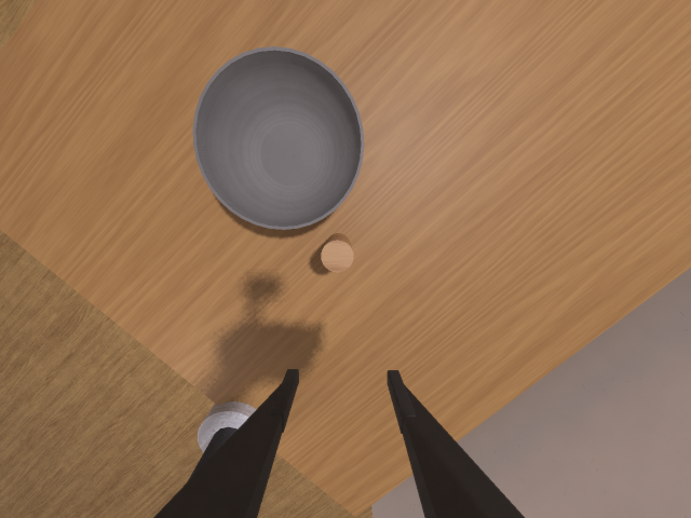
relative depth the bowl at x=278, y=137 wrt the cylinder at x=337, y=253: 44 millimetres
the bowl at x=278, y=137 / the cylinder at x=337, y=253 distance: 155 millimetres
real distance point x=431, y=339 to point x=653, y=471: 251 millimetres
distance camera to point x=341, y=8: 255 millimetres
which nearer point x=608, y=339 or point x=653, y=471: point x=653, y=471
